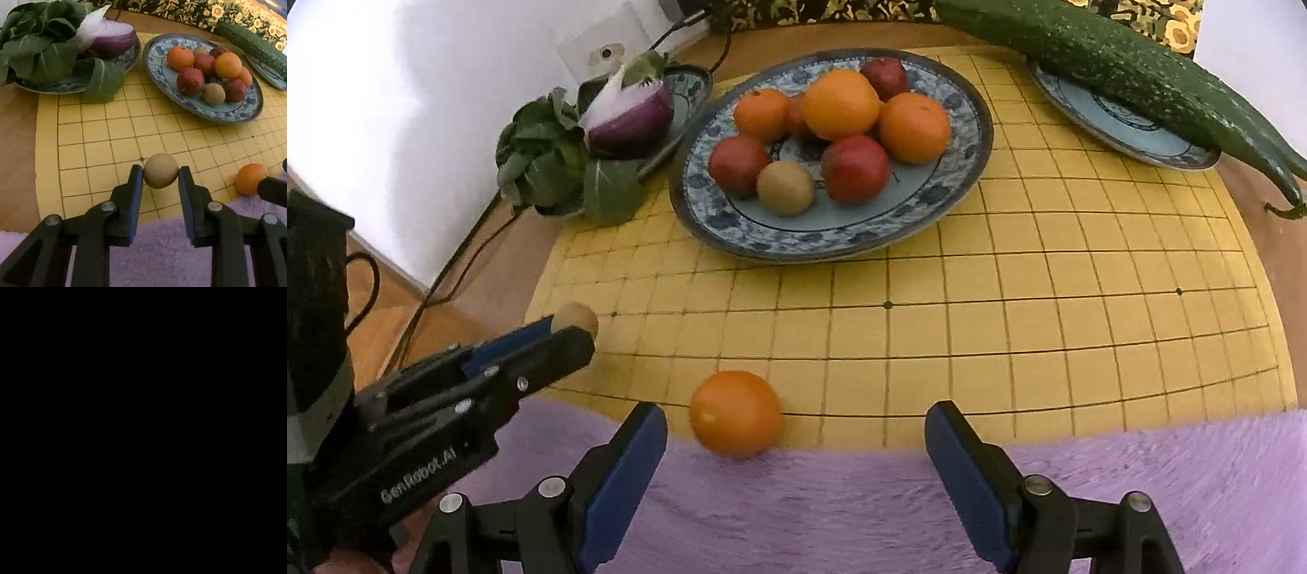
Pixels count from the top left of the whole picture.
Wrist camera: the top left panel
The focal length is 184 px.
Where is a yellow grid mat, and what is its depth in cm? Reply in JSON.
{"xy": [106, 129], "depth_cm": 16.4}
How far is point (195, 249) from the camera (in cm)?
11.3
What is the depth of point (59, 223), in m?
0.06
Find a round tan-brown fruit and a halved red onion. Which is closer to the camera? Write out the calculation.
Round tan-brown fruit: pixel (161, 171), depth ≈ 11.6 cm
Halved red onion: pixel (113, 39), depth ≈ 16.5 cm
Comparison: 11.6 < 16.5
Answer: round tan-brown fruit
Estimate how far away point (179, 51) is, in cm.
21.5
